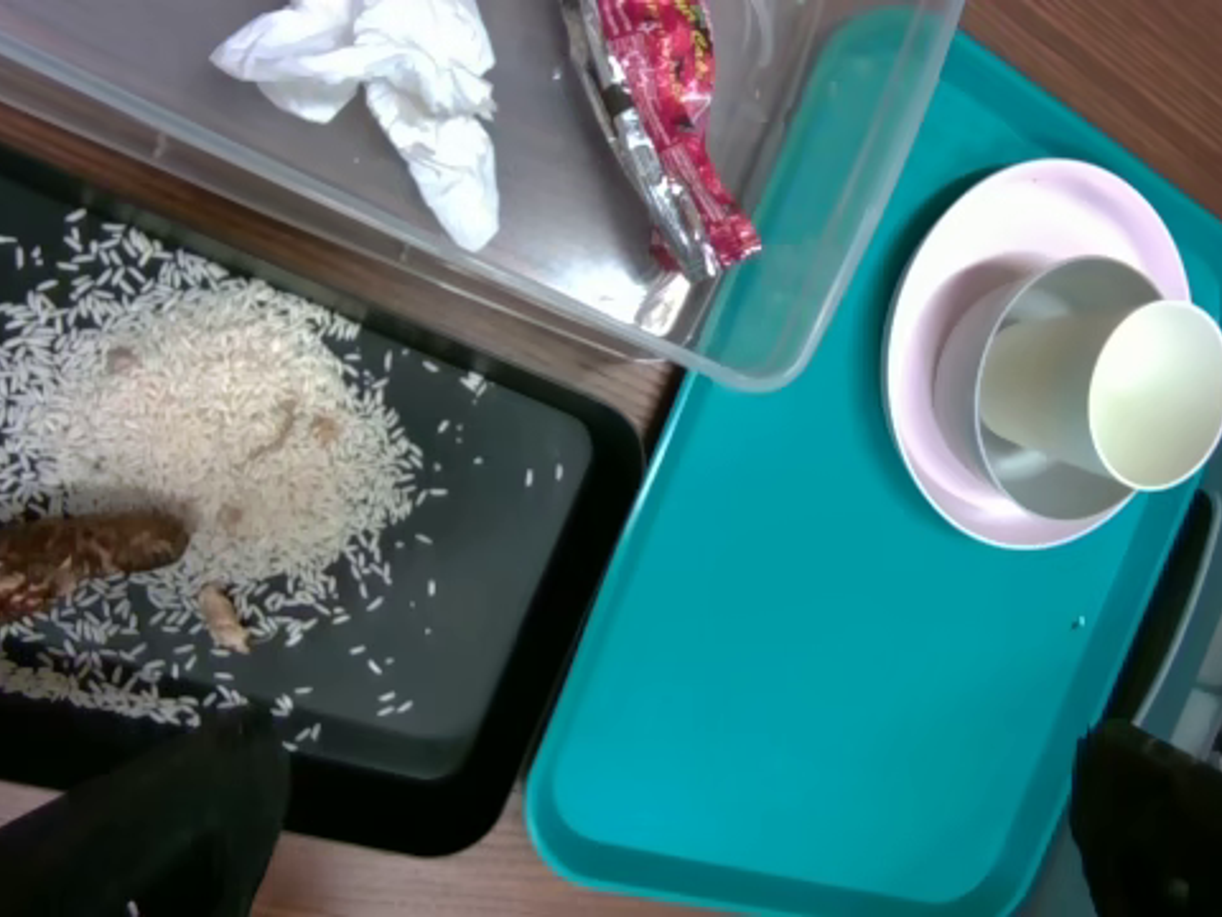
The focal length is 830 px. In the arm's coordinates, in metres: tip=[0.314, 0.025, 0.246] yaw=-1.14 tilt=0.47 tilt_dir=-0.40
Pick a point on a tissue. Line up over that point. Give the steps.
Tissue: at (406, 49)
Spot straight below the gripper: (456, 458)
Offset right in the picture ≈ -0.017 m
Offset up in the picture ≈ 0.133 m
Picture right, in the arm's axes = (cos(yaw), sin(yaw)) = (cos(-1.14), sin(-1.14)) = (0.418, -0.909)
Picture up, in the arm's axes = (-sin(yaw), cos(yaw)) = (0.909, 0.418)
Move = offset right × picture right + offset up × picture up = -0.017 × (0.418, -0.909) + 0.133 × (0.909, 0.418) = (0.114, 0.071) m
New position = tip + move = (0.314, 0.025) + (0.114, 0.071) = (0.428, 0.096) m
Length of the move = √(0.114² + 0.071²) = 0.134 m
Lined up to begin with (within 0.02 m)? 0.134 ≥ 0.02, so no
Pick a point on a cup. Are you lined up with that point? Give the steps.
Cup: at (1106, 373)
Spot straight below the gripper: (456, 458)
Offset right in the picture ≈ 0.235 m
Offset up in the picture ≈ 0.036 m
Picture right, in the arm's axes = (cos(yaw), sin(yaw)) = (cos(-1.14), sin(-1.14)) = (0.418, -0.909)
Picture up, in the arm's axes = (-sin(yaw), cos(yaw)) = (0.909, 0.418)
Move = offset right × picture right + offset up × picture up = 0.235 × (0.418, -0.909) + 0.036 × (0.909, 0.418) = (0.131, -0.199) m
New position = tip + move = (0.314, 0.025) + (0.131, -0.199) = (0.445, -0.174) m
Length of the move = √(0.131² + (-0.199)²) = 0.238 m
Lined up (within 0.02 m)? 0.238 ≥ 0.02, so no
